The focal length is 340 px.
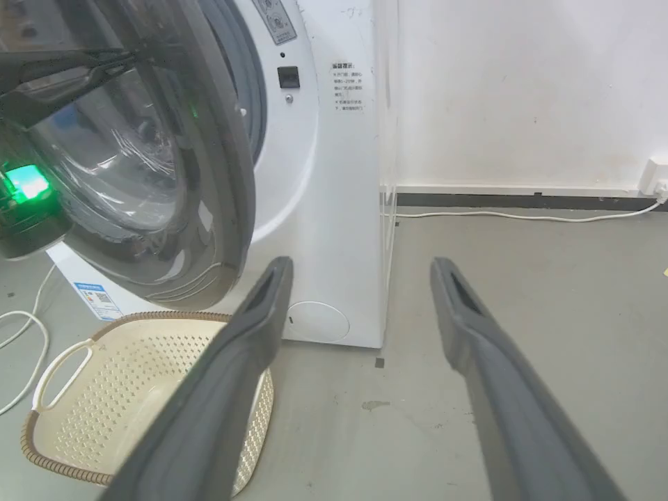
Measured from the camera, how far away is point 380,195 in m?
0.460

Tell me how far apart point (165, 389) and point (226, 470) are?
0.680m

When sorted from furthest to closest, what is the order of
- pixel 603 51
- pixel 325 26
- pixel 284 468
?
pixel 603 51 → pixel 284 468 → pixel 325 26

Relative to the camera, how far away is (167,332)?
0.617m

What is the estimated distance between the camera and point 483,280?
787 mm

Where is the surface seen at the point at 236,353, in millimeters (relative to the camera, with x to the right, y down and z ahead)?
(-26, 28, 93)

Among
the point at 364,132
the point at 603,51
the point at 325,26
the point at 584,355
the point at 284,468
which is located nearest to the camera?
the point at 325,26

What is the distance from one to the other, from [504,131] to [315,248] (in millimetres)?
656

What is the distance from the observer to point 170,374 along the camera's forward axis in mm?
663

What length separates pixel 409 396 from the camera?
0.593m

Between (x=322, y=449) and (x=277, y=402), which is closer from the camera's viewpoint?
(x=322, y=449)

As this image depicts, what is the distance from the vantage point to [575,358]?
600 mm

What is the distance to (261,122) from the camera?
461mm

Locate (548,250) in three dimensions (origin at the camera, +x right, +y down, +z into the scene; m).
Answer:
(0.547, -0.001, 0.833)

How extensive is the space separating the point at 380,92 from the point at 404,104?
0.534 meters

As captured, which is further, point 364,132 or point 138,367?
point 138,367

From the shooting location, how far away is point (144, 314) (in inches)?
23.77

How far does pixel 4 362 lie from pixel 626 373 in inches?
50.02

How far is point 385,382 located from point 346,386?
0.241 feet

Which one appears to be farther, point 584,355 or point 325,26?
point 584,355

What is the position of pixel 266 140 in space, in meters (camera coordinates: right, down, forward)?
(-0.087, -0.146, 0.471)

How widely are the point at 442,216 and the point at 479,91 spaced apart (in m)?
0.332

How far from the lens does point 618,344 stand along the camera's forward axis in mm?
608
